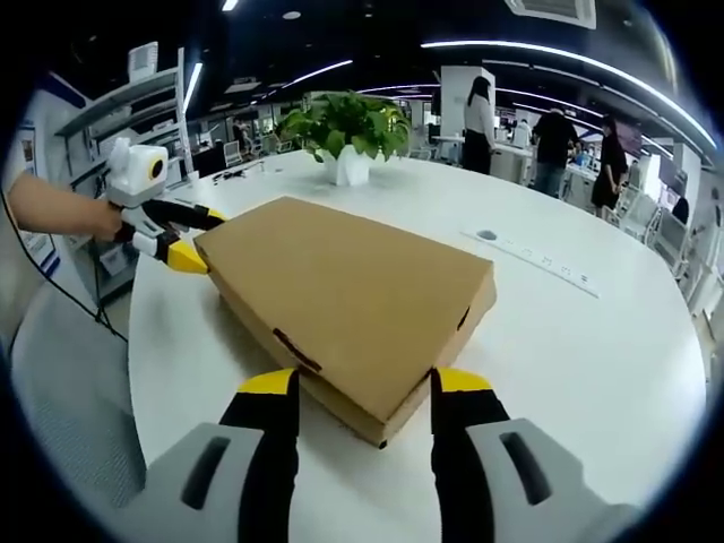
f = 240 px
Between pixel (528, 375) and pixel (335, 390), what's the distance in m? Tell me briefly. I get 0.20 m.
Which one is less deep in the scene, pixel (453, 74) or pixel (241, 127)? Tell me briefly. Closer: pixel (453, 74)
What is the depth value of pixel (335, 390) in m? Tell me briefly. I'd estimate 0.10 m.
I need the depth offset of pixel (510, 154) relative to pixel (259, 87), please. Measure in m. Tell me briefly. Just about -2.43 m.
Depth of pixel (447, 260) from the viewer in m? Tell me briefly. It's about 0.17 m away.
